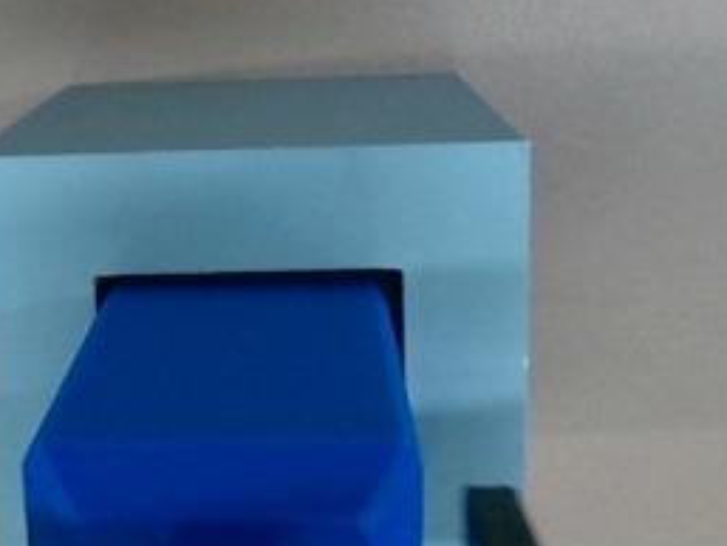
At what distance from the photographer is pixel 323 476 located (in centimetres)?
12.7

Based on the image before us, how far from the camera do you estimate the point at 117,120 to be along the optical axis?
19.8 cm

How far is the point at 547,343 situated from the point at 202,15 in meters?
0.112

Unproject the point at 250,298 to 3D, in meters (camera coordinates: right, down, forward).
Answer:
(-0.018, 0.004, 0.171)

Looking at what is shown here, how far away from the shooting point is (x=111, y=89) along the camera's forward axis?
23.9 cm

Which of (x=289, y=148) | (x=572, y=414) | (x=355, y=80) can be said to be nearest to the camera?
(x=289, y=148)

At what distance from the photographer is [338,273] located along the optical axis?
0.178 m

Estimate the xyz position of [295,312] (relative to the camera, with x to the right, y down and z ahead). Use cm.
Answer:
(-1.0, 0.6, 16.6)

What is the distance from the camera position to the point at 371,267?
17.5 centimetres

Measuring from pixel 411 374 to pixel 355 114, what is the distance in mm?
49

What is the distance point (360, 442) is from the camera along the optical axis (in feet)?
0.422

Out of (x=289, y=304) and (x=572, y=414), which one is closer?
(x=289, y=304)

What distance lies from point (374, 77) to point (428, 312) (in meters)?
0.082

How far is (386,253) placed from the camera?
0.573ft

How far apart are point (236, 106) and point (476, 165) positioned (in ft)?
0.191

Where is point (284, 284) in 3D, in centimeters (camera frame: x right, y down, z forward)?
(-1.3, 0.2, 17.8)

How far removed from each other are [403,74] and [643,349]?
0.289 ft

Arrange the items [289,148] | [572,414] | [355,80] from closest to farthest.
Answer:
[289,148] → [355,80] → [572,414]

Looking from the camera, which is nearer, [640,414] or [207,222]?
[207,222]

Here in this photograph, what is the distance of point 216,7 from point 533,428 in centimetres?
12.6

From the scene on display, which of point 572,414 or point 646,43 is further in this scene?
point 572,414

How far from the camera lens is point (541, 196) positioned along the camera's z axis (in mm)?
255

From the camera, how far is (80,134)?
0.186 meters
